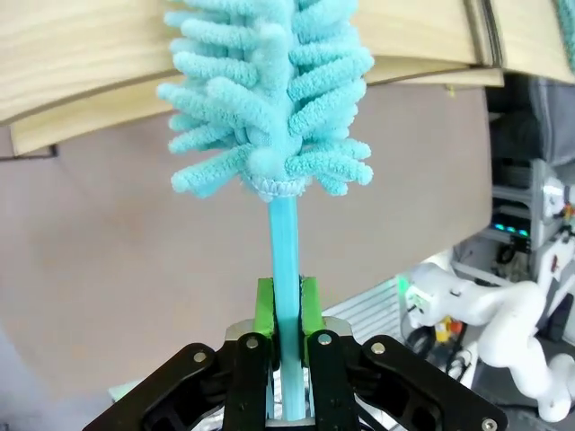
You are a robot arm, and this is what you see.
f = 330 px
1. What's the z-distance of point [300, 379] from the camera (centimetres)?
12.7 centimetres.
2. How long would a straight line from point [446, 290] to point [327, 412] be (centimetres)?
88.4 centimetres.
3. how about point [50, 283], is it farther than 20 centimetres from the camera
Yep.
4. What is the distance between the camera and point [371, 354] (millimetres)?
100 millimetres.
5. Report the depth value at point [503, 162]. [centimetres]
202.0 centimetres.
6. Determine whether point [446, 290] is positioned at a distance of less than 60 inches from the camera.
Yep.
